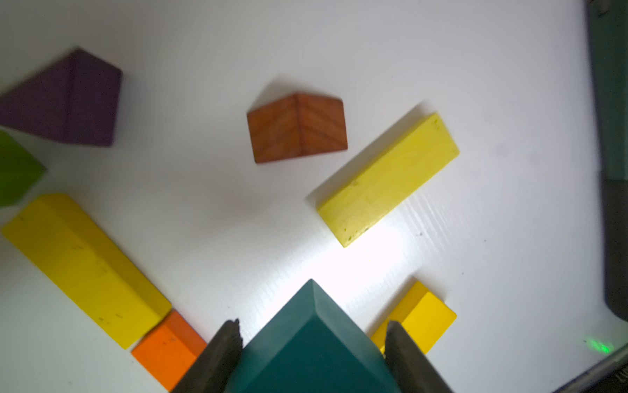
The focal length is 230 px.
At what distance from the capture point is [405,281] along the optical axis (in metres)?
0.164

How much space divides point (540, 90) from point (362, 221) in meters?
0.143

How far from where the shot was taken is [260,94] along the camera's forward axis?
13.8cm

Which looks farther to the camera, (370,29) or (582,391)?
(582,391)

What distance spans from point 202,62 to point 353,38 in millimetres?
88

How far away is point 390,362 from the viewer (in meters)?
0.069

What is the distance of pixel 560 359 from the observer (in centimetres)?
18.7

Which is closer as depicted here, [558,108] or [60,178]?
[60,178]

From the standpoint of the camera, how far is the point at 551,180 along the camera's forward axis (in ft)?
0.538

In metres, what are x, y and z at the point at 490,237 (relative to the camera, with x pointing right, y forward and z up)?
(0.125, 0.166, -0.028)

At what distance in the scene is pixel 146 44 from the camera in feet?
0.422

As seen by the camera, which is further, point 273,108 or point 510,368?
point 510,368

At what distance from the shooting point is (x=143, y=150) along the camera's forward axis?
136 mm

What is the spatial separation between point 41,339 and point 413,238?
24.8 centimetres

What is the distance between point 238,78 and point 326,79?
0.168 ft

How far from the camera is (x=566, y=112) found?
0.158 metres

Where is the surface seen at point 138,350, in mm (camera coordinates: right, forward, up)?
(-106, 139, -87)

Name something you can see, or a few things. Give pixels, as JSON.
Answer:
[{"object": "dark teal wooden triangular wedge", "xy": [312, 366]}]
